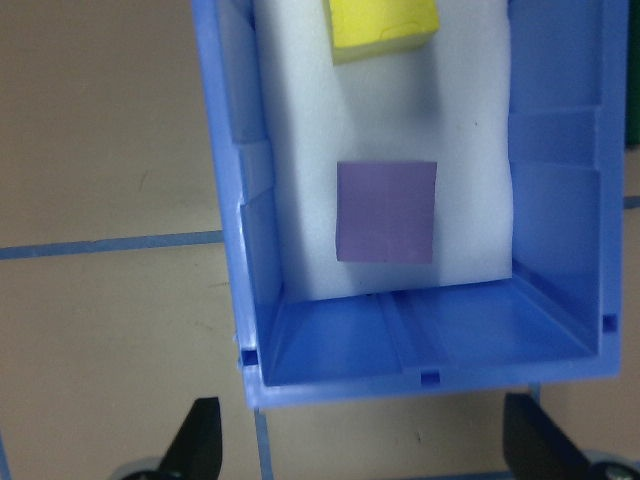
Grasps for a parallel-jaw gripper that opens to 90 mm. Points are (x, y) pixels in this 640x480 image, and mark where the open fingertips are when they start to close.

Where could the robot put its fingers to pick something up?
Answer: [[319, 208], [439, 208]]

